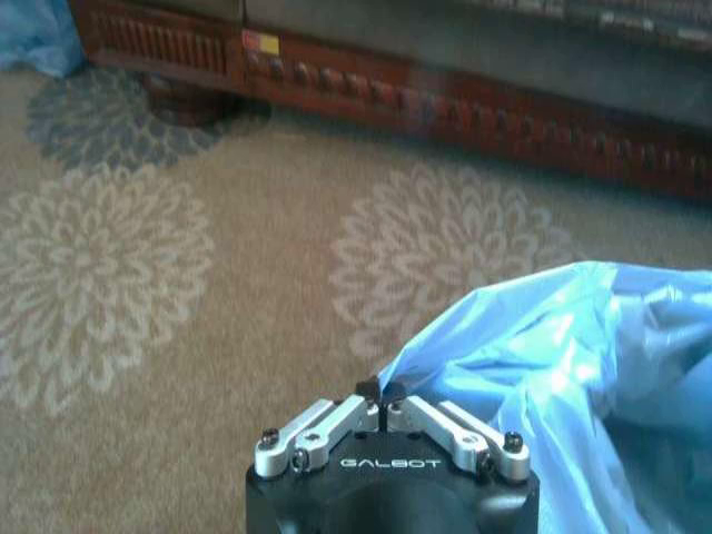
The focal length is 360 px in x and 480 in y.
line length pixel (58, 365) to pixel (269, 343) (inches): 9.2
line length pixel (115, 394) to pixel (264, 43) (inches): 16.2
line length pixel (359, 428) to pixel (547, 50) (inches): 21.3
pixel (115, 394) distance from lens (inches): 15.7
pixel (58, 365) distance from lens (inches): 16.0
pixel (695, 260) depth from viewpoint (inches): 25.5
pixel (264, 43) depth (from camera) (inches): 21.6
pixel (547, 50) camera depth (inches): 20.4
